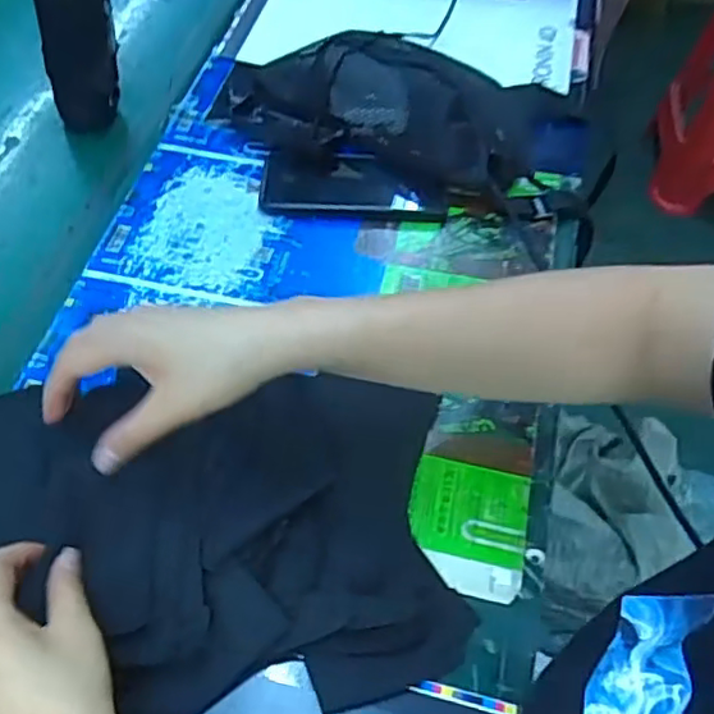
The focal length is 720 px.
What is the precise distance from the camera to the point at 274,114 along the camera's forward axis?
2.293 feet

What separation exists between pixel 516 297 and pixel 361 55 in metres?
0.373

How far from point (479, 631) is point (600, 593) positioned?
2.256 ft

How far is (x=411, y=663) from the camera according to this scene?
15.93 inches

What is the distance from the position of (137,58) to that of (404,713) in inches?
27.61

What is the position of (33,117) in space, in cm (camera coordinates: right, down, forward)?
(-32.4, -23.9, 70.6)

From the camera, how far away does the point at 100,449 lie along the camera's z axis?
0.396 metres

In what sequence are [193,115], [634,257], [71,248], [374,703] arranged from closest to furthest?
1. [374,703]
2. [71,248]
3. [193,115]
4. [634,257]

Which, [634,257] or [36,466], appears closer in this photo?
[36,466]

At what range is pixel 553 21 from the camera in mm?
849

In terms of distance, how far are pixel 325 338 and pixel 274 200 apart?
280 mm

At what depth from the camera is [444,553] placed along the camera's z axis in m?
0.451

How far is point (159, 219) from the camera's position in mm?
621

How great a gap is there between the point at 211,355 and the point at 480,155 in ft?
1.169

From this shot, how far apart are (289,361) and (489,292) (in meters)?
0.116

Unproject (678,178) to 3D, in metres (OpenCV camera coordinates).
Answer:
(0.657, -0.363, 1.686)

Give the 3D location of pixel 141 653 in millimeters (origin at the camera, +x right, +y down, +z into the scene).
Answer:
(-116, 160, 361)

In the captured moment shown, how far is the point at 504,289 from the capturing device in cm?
41.8

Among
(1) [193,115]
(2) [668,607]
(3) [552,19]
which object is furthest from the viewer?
(3) [552,19]

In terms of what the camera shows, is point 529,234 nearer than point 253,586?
No

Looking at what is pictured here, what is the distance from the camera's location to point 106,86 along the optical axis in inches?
26.82

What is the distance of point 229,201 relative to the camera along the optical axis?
2.111ft

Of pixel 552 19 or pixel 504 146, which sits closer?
pixel 504 146
